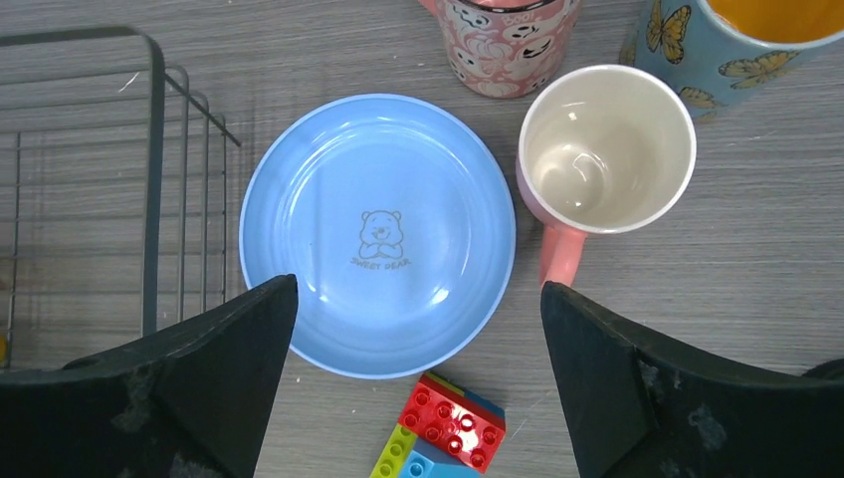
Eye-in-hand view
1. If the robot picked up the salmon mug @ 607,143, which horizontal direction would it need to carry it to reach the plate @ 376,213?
left
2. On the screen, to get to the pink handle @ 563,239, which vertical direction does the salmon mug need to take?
down
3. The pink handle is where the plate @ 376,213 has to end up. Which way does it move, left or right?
right
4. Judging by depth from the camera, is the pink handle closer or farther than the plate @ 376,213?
closer
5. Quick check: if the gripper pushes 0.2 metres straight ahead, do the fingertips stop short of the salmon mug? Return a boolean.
False
